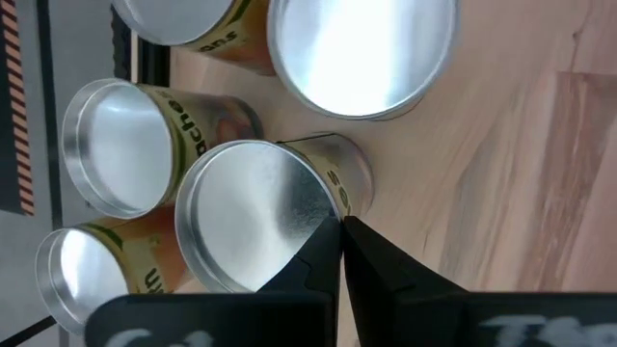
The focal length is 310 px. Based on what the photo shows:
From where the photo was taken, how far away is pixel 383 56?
4.20 inches

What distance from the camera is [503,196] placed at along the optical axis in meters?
0.233

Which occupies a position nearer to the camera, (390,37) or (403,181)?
(390,37)

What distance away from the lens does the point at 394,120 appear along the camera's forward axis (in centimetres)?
20.3

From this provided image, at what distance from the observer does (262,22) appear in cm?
14.5

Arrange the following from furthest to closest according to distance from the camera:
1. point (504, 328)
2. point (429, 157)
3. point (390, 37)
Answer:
1. point (429, 157)
2. point (390, 37)
3. point (504, 328)

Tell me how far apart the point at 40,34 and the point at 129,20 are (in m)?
1.809

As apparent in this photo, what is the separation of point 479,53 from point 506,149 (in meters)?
0.083

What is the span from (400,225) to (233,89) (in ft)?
0.511

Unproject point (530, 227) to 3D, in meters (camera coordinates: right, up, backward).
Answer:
(0.164, -0.039, -0.232)

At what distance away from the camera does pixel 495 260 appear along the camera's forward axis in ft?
0.794

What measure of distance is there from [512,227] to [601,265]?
0.205ft

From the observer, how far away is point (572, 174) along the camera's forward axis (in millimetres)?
219

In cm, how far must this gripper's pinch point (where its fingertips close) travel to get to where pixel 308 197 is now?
1.6

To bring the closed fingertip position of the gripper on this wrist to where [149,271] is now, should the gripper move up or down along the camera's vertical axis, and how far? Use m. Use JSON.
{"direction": "down", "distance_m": 0.036}

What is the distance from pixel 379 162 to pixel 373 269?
148 mm

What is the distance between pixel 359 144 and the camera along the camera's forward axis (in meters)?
0.213

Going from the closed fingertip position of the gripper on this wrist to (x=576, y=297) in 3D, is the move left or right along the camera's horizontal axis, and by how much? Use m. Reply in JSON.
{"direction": "right", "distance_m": 0.020}

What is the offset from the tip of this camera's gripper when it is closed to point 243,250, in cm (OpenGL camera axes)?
(-3.6, -1.0, -1.1)

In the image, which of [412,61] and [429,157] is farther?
[429,157]

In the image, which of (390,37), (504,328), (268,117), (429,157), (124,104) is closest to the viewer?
(504,328)

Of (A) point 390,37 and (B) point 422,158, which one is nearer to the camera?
(A) point 390,37

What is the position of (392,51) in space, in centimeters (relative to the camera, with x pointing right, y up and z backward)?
(2.8, 4.2, -10.6)

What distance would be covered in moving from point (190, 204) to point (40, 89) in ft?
6.111

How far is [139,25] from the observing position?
0.416 feet

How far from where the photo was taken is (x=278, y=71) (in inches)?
4.58

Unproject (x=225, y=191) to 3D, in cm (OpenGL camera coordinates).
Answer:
(-3.3, -0.6, -12.0)
